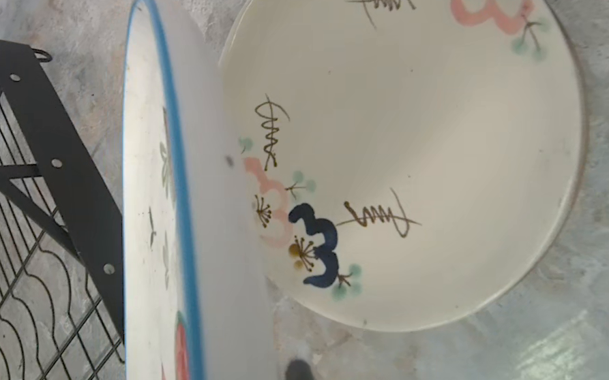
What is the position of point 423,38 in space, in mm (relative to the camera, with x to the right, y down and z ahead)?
(60, -75, 238)

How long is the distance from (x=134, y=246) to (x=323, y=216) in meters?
0.108

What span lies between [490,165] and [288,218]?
0.118 meters

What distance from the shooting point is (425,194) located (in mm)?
247

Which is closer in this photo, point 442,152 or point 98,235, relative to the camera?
point 442,152

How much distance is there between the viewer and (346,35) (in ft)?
0.850

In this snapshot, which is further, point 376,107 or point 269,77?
point 269,77

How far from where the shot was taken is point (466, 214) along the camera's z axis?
0.775ft

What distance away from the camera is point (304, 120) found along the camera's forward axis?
10.94 inches

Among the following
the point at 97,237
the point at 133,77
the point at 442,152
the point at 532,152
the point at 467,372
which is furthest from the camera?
the point at 97,237

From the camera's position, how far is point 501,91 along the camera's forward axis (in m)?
0.221

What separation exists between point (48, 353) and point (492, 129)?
16.63 inches

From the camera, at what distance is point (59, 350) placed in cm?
41.2

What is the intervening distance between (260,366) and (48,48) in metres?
0.468

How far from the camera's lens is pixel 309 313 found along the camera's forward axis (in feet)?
1.015

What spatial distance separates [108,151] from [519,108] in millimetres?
324

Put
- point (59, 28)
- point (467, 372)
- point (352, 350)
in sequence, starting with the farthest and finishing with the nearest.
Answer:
point (59, 28), point (352, 350), point (467, 372)

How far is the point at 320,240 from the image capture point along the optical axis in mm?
278

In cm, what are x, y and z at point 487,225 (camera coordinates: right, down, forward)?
(8.4, 1.4, 23.0)

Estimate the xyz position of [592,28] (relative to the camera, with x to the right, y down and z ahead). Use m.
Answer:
(0.132, -0.071, 0.219)

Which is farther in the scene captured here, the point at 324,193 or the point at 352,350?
the point at 352,350

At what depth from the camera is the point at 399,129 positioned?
25.1 centimetres

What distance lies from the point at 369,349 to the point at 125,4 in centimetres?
31.7
